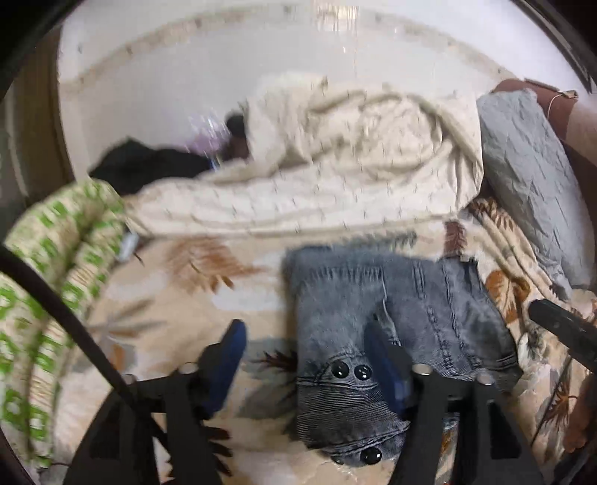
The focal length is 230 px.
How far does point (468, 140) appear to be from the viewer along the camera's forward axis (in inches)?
15.49

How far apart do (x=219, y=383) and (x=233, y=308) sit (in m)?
0.189

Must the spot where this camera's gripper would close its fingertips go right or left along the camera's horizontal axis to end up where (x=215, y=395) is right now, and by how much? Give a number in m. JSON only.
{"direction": "left", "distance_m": 0.032}

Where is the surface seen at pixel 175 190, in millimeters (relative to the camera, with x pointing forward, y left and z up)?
(370, 240, 137)

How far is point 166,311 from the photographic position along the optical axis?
24.1cm

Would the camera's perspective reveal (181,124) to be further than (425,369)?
Yes

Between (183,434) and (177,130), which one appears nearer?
(183,434)

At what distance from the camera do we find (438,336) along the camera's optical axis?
0.562 feet

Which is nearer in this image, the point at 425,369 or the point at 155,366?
the point at 425,369

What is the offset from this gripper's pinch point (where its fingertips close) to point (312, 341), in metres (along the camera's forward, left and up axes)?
(0.046, -0.008, -0.028)

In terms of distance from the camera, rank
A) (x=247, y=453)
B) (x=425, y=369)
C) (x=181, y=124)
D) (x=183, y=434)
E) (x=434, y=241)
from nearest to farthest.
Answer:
(x=183, y=434) < (x=425, y=369) < (x=247, y=453) < (x=434, y=241) < (x=181, y=124)

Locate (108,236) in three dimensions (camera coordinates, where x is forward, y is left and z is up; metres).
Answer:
(0.278, 0.324, 0.043)

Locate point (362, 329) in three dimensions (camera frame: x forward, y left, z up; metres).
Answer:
(0.188, -0.051, -0.058)

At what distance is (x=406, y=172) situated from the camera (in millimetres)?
451

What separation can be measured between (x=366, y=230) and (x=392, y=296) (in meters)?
0.193

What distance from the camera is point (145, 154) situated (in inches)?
16.55

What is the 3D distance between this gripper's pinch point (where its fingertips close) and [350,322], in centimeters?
7.6

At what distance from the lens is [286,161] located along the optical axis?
43.2 centimetres

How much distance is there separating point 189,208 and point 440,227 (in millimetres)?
485

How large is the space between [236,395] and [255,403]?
20mm

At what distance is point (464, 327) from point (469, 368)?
0.156 ft

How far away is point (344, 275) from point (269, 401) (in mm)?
141

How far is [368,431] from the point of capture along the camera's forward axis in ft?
0.382

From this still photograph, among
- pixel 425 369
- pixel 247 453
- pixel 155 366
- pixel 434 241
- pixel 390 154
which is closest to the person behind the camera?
pixel 425 369

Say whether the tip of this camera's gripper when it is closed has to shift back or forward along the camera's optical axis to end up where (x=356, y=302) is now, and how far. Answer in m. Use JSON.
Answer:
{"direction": "forward", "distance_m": 0.076}

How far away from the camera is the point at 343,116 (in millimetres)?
420

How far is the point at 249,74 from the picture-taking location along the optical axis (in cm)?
53.9
